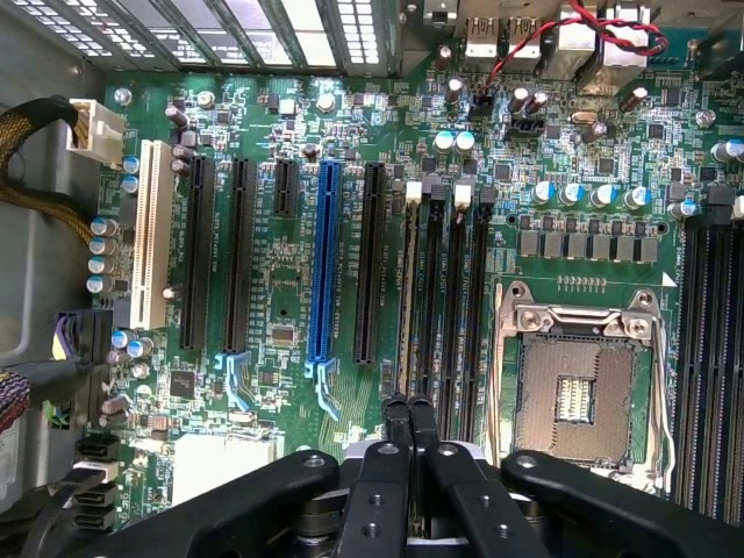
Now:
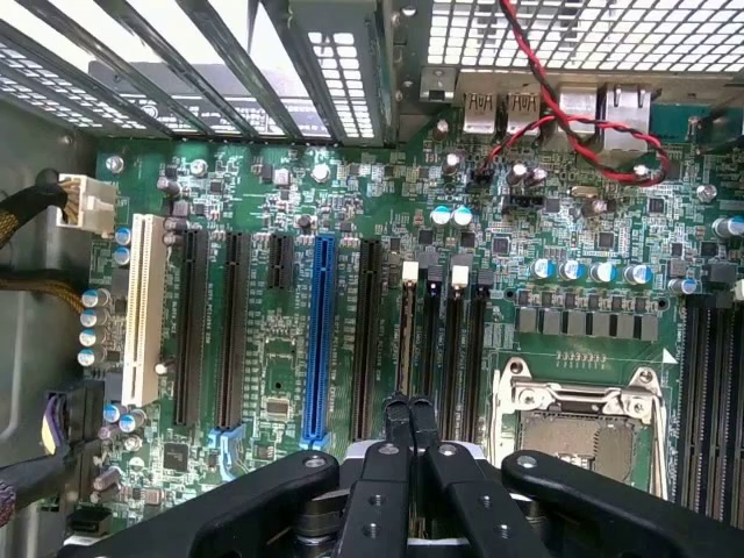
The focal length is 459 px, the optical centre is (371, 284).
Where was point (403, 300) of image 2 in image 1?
[407, 223]
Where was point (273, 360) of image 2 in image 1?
[279, 288]
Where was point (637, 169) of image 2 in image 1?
[637, 92]
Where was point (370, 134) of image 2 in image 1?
[375, 58]
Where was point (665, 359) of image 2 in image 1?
[665, 283]
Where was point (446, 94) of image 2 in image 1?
[449, 15]
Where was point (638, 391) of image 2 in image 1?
[639, 312]
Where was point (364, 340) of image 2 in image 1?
[368, 265]
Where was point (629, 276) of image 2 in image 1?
[629, 199]
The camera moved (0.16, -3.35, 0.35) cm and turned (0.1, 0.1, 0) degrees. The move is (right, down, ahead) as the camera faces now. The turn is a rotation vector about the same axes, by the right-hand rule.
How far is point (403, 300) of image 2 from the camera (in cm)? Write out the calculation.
Match in image 1: (407, 223)
Lens distortion: small
With the camera's turn undone = (407, 223) rotated by (-0.1, -0.1, 0) degrees = (406, 224)
Shift in y = 224 - 300 = -76 px
Pixels from centre = 224 - 284 = -60 px
Depth = (focal length · move down - pixels from centre · move ahead) / shift = (459 · (-3.35) - (-60) · 0.35) / (-76) = (-1537.65 - (-21)) / (-76) = -1516.65 / (-76) = 20.0 cm
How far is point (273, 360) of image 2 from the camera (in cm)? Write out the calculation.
Match in image 1: (279, 288)
Lens distortion: small
With the camera's turn undone = (279, 288) rotated by (-0.1, -0.1, 0) degrees = (278, 289)
Shift in y = 289 - 360 = -71 px
Pixels from centre = 289 - 284 = 5 px
Depth = (focal length · move down - pixels from centre · move ahead) / shift = (459 · (-3.35) - 5 · 0.35) / (-71) = (-1537.65 - 1.75) / (-71) = -1539.4 / (-71) = 21.7 cm
